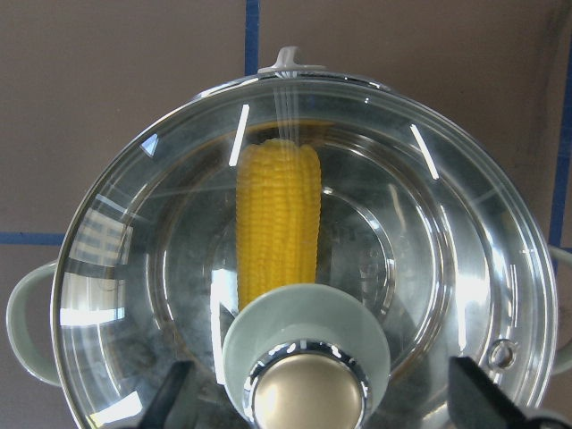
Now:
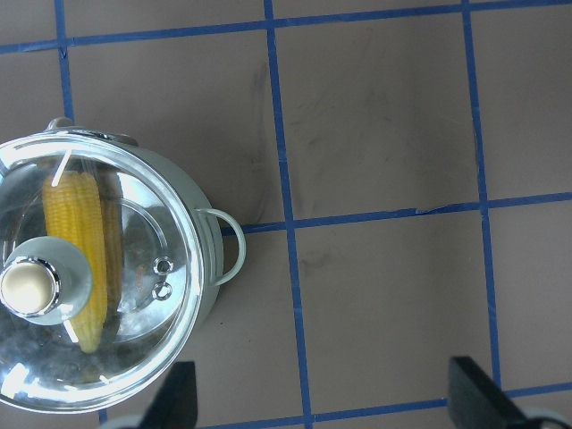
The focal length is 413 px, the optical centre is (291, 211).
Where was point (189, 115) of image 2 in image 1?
[435, 66]
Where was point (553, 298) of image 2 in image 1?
out of view
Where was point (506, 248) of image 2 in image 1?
out of view
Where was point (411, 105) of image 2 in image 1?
out of view
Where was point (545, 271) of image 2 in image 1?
out of view
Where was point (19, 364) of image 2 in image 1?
out of view
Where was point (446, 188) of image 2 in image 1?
out of view
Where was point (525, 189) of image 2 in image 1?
out of view
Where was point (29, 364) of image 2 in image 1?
out of view
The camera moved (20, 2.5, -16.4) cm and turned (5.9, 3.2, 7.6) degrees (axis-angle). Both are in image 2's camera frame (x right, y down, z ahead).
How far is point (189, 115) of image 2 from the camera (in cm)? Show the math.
Match in image 1: (435, 66)
Lens distortion: small
With the camera's turn undone = (435, 66) rotated by (-5.9, -3.2, -7.6) degrees = (389, 99)
Disparity in x = 389 − 189 = 200 px
Pixels from centre = 389 − 291 = 98 px
Depth = (focal length × move right − pixels from centre × move ahead) ÷ disparity = (413 × 20 − 98 × (-16.4)) ÷ 200 = (8260 − (-1607.2)) ÷ 200 = 9867.2 ÷ 200 = 49.3 cm
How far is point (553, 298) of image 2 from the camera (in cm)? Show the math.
Match in image 1: out of view, so can't triangulate
Depth by eye ≈ 52.1 cm
